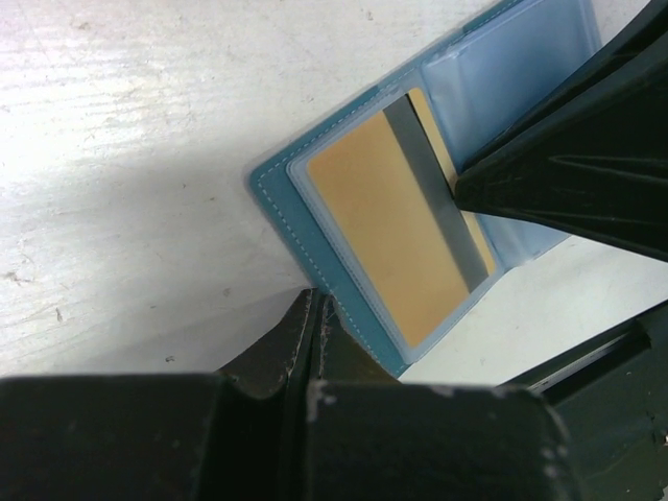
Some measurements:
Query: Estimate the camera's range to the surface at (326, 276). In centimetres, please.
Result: around 14.7 centimetres
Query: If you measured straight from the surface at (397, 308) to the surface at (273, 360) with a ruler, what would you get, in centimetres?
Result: around 8.1 centimetres
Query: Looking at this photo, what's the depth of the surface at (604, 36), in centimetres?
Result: around 18.9 centimetres
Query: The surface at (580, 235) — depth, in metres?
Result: around 0.135 metres
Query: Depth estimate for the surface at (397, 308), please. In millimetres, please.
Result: around 158 millimetres
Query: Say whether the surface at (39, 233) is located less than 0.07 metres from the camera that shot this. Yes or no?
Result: no
